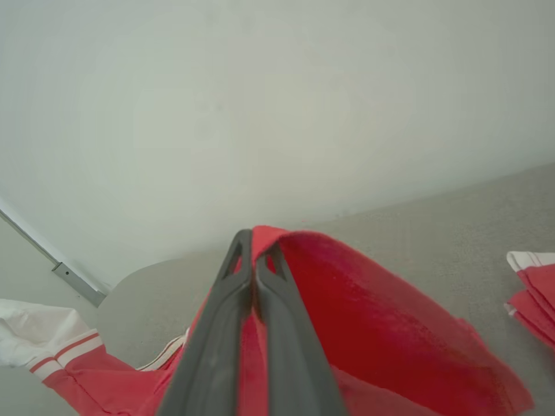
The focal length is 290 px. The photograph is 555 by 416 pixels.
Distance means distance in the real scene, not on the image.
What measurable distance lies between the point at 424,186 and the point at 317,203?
222mm

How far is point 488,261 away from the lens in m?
0.314

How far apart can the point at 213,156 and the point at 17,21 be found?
1.637ft

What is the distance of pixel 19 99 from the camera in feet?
2.164

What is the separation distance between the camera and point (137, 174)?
28.53 inches

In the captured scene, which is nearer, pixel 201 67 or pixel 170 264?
pixel 201 67

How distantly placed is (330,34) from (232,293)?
0.505m

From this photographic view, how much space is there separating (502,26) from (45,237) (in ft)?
4.415

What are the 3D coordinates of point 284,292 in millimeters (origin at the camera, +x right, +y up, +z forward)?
(2, -22, 73)

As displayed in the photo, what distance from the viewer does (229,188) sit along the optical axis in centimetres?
69.0

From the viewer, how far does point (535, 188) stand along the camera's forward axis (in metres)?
0.378

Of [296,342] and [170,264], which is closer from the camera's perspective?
[296,342]

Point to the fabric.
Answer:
(374,300)

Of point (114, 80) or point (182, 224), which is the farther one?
point (182, 224)

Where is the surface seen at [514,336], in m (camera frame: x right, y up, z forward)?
(0.207, -0.112, 0.249)

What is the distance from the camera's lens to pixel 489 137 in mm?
508

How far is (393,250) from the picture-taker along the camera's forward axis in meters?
0.382

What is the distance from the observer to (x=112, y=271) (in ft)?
3.359
